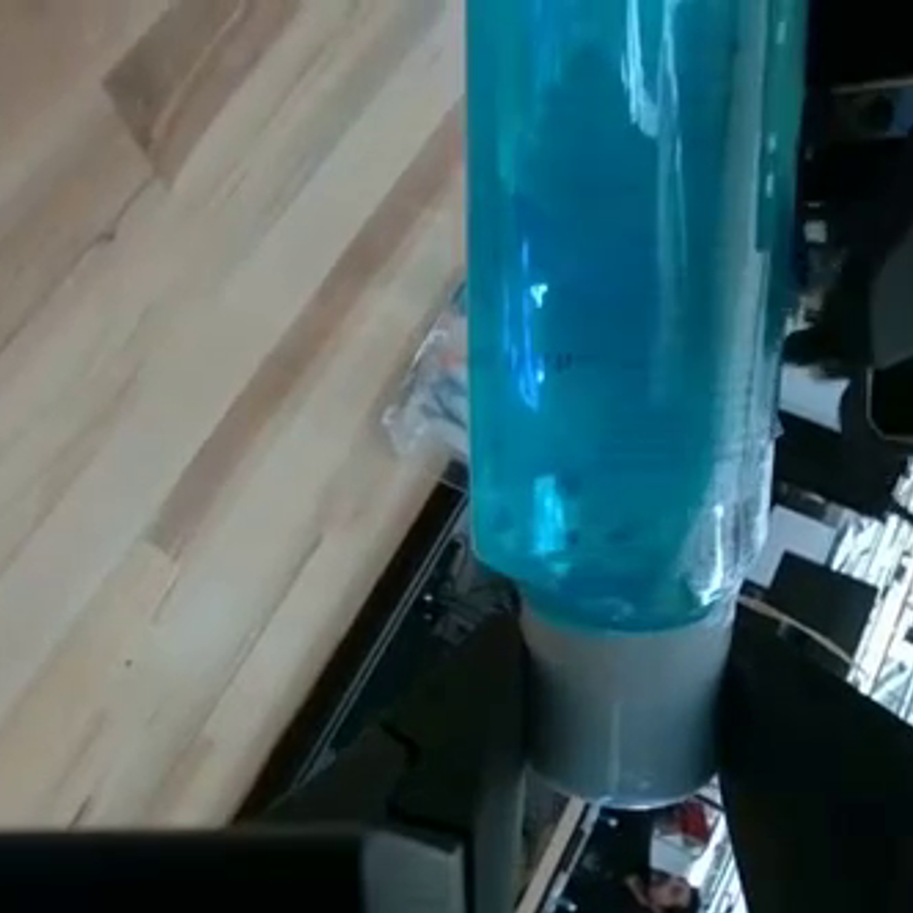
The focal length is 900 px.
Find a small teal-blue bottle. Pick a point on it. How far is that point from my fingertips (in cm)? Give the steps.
Where the fingertips would meet: pixel (622, 649), depth: about 10.9 cm
Small teal-blue bottle: pixel (633, 94), depth: about 7.0 cm
Forward = object depth - fingertip depth = 7.0 - 10.9 = -3.9 cm
Right of the fingertips: about -0.3 cm
Down from the fingertips: about -5.0 cm
Straight-line distance = sqrt(forward^2 + right^2 + down^2) = sqrt((-3.9)^2 + (-0.3)^2 + (-5.0)^2) = 6.3 cm
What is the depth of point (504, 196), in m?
0.076
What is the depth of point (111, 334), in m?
0.275
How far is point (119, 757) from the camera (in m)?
0.374
